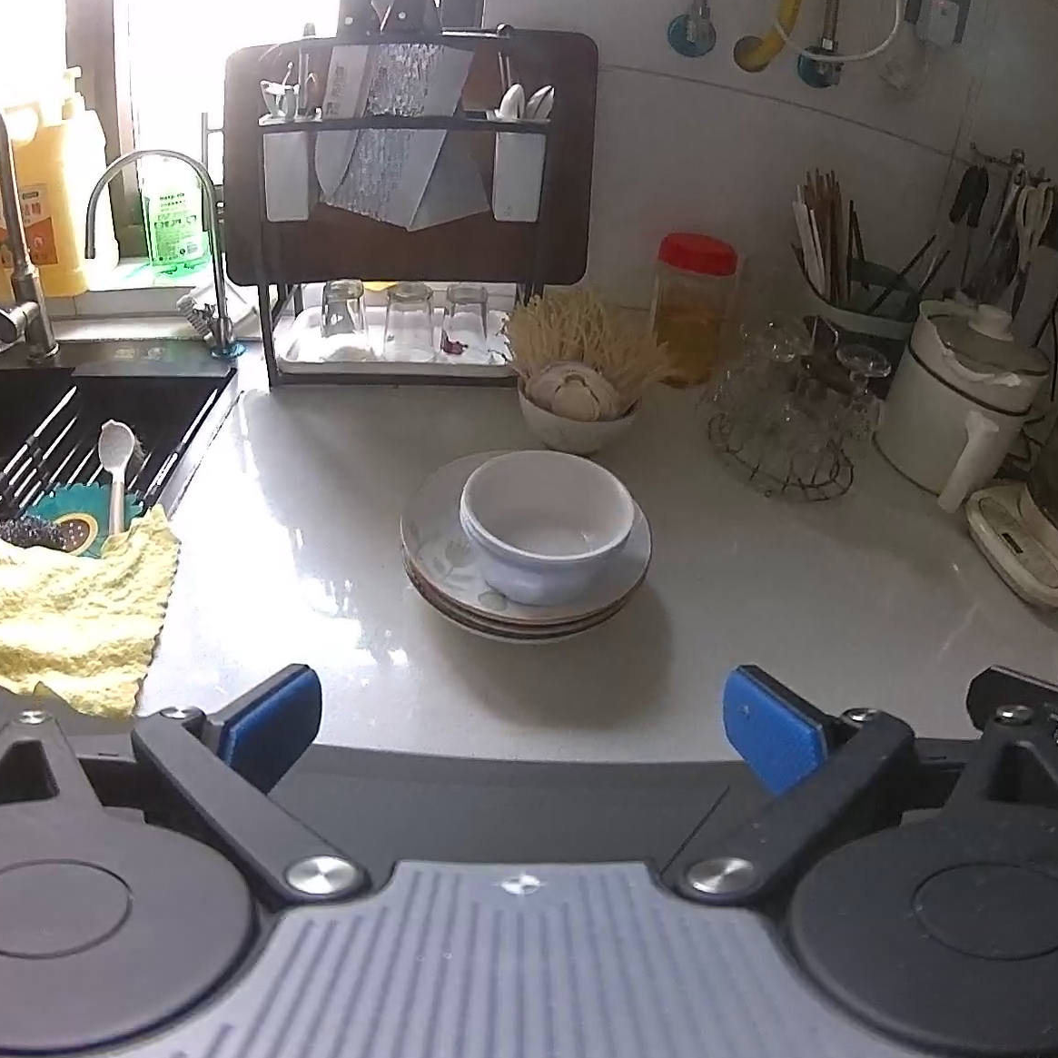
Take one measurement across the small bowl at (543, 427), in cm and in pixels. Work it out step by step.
Actual size ≈ 9.2 cm
Edges: (524, 419), (624, 432)
Size in the image = √((624 - 524)² + (432 - 419)²) = 101 px
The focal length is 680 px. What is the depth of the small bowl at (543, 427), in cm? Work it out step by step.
Distance from the camera = focal length × actual size / size in the image = 680 × 9.2 / 101 = 61.9 cm
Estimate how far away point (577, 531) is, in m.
0.54
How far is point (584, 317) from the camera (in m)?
0.64
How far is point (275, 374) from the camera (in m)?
0.70
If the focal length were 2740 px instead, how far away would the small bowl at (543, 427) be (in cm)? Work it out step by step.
Distance from the camera = focal length × actual size / size in the image = 2740 × 9.2 / 101 = 249.6 cm
